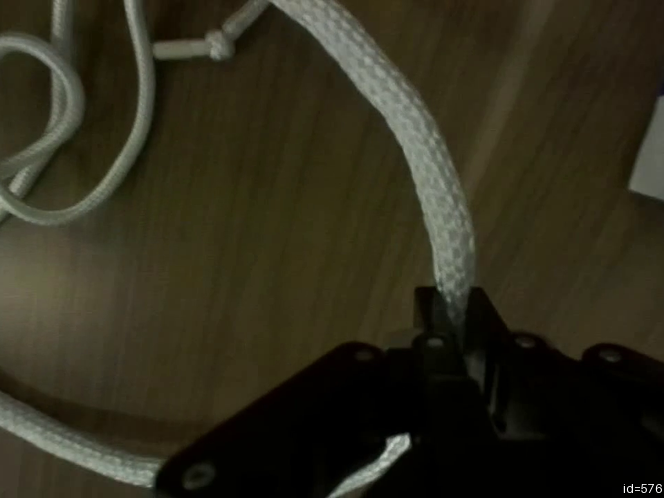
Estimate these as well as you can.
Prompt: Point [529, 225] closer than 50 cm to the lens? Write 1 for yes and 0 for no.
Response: 1

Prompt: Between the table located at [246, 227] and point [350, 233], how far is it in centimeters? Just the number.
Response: 4.8

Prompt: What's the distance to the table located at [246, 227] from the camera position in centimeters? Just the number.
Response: 23.8

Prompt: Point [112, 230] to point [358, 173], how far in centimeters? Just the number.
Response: 11.6

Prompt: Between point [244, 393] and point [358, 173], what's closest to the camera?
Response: point [358, 173]

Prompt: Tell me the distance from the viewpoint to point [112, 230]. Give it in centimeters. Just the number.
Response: 23.8

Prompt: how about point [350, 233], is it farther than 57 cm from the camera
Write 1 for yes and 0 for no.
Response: 0

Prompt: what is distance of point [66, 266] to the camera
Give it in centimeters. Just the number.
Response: 24.5

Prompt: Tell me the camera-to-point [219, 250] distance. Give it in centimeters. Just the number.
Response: 24.1

